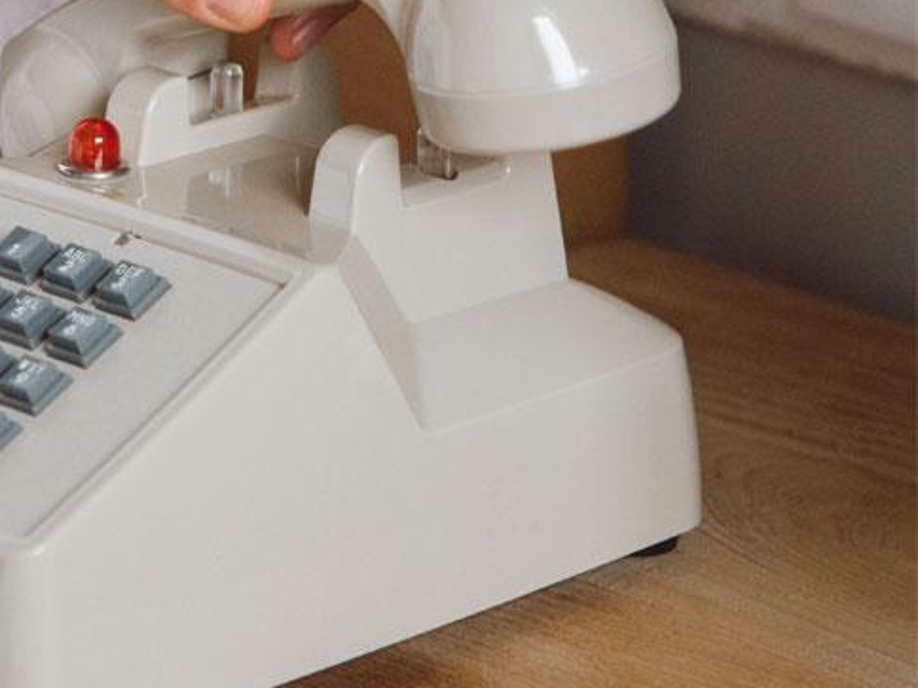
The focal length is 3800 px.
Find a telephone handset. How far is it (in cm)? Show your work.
Pixel: (446, 4)
Opposite edges: (8, 44), (662, 10)
Apparent size = sqrt((662 - 8)^2 + (44 - 10)^2) = 655 px
Real size ≈ 16.7 cm
Distance = focal length * real size / apparent size = 3800 * 16.7 / 655 = 96.9 cm
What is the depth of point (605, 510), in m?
1.016
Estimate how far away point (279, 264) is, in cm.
95.6
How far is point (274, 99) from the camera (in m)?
1.056
